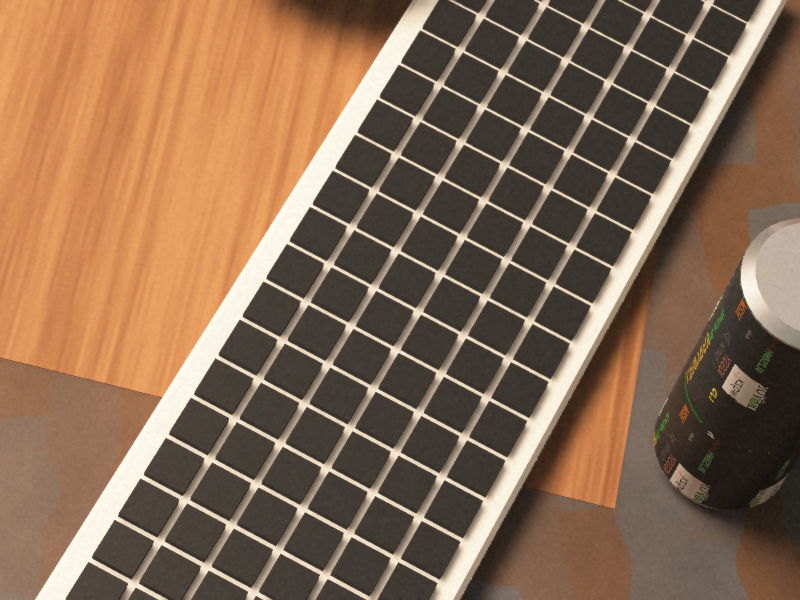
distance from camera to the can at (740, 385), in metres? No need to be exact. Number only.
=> 1.1
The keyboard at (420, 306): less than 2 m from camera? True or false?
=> True
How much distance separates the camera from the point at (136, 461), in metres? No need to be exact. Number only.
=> 1.2
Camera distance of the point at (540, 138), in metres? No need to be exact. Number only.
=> 1.3
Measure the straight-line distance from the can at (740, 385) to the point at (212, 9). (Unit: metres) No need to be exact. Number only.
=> 0.3
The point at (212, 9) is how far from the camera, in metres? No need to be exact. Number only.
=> 1.3
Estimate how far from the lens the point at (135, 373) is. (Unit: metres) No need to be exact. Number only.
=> 1.2
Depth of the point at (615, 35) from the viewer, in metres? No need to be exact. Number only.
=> 1.3
